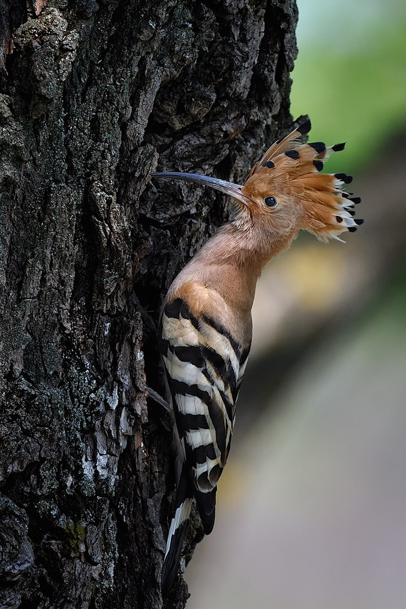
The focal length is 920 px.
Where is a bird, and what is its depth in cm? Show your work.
Pixel: (226, 309)
Edges: (164, 591), (307, 119)
Size in pixels = sqrt((307 - 164)^2 + (591 - 119)^2) = 493 px
Real size: about 26.0 cm
Distance = focal length * real size / size in pixels = 920 * 26.0 / 493 = 48.5 cm
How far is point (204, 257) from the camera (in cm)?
48.7
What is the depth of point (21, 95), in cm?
38.4
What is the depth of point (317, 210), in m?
0.505
